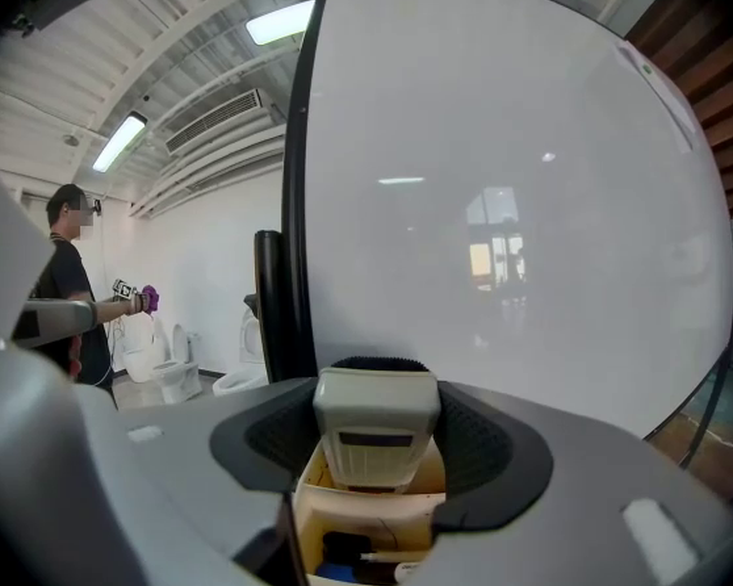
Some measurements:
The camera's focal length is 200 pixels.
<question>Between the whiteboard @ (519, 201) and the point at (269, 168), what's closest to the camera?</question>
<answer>whiteboard @ (519, 201)</answer>
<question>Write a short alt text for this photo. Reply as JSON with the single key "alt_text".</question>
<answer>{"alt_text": "A gripper holds an eraser in front of a large whiteboard, with a person and toilets in the background on the left."}</answer>
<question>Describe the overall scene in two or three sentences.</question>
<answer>A gripper is holding a light-coloured eraser above an open tray of small items, facing a large, shiny whiteboard. On the left, a person in dark clothes stands holding a device with something purple at its end, in a white-walled area with toilets. Bright ceiling lights and pipes run overhead.</answer>
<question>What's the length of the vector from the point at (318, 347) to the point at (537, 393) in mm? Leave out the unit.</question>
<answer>202</answer>
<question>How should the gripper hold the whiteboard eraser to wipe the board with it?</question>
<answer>Firmly by its body, with the dark pad facing the board.</answer>
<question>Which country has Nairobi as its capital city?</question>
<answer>Kenya</answer>
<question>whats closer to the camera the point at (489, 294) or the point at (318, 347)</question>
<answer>point at (489, 294)</answer>
